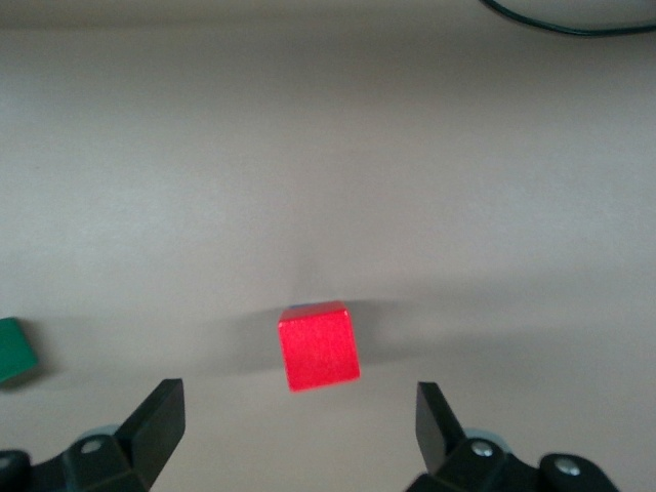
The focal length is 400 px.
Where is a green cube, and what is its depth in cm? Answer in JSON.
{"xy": [16, 354], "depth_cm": 34.0}
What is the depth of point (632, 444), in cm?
37.8
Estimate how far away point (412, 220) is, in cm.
36.9
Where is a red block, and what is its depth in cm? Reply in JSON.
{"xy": [318, 340], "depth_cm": 28.1}
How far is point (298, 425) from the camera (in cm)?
36.6
